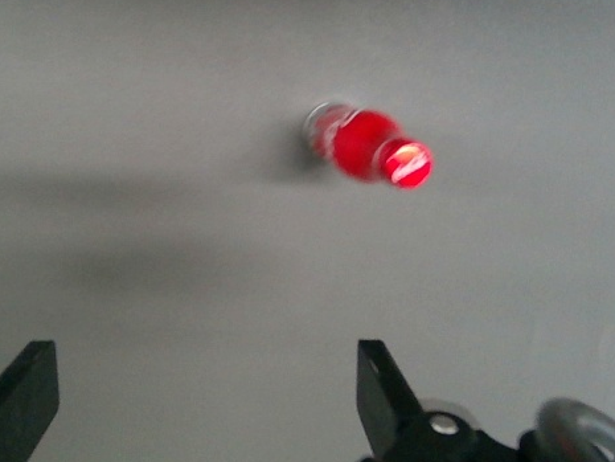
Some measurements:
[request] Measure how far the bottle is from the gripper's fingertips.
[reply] 206 mm
